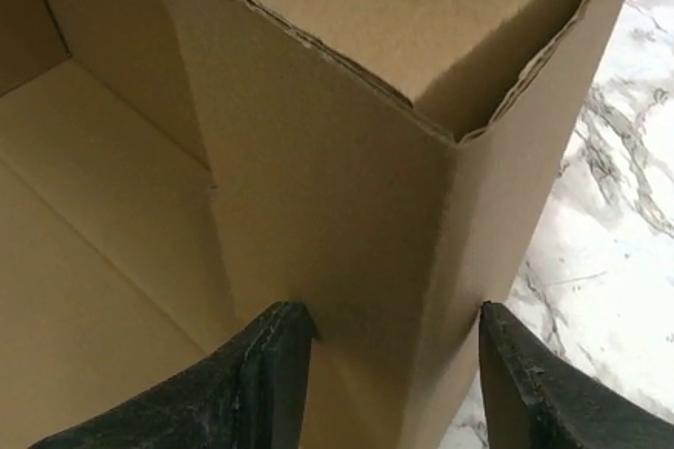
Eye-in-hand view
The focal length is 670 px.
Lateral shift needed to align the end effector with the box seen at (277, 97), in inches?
0.6 inches to the left.
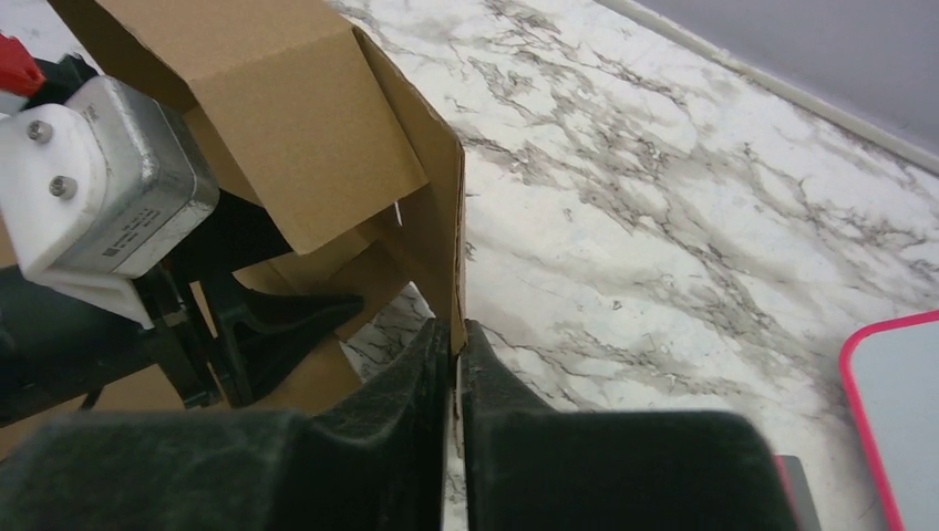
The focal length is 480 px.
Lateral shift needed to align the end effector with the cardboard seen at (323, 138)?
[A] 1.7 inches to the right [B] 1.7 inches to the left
B
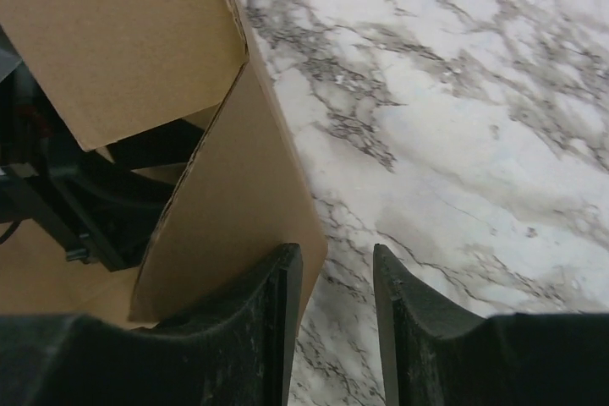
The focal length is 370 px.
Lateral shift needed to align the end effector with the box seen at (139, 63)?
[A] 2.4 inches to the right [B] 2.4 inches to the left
B
